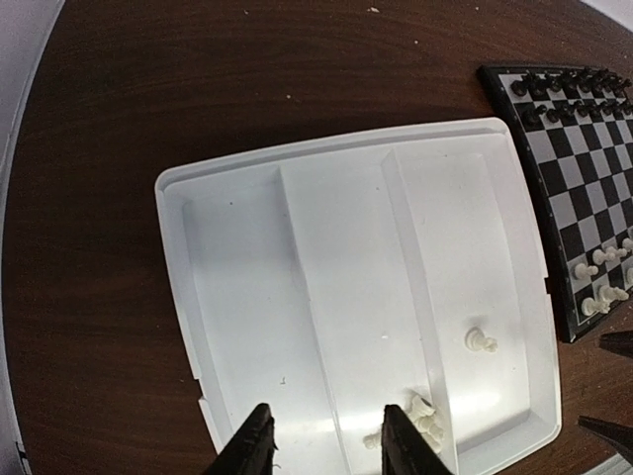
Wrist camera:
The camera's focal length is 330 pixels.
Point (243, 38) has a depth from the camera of 256 mm.
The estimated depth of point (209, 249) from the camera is 231 mm.
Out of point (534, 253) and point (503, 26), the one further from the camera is point (503, 26).
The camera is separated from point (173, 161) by 237 mm.
